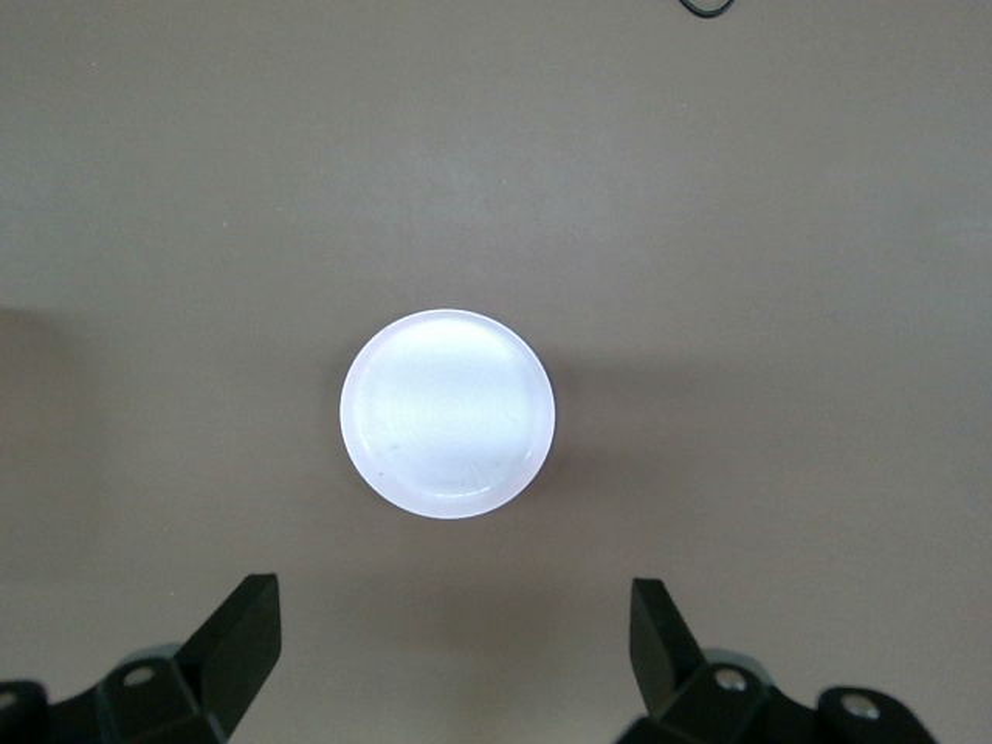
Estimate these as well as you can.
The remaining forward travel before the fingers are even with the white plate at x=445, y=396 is 0.367 meters.
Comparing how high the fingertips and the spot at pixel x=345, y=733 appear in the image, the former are higher.
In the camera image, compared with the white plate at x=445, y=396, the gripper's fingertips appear lower.
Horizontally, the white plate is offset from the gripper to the left.
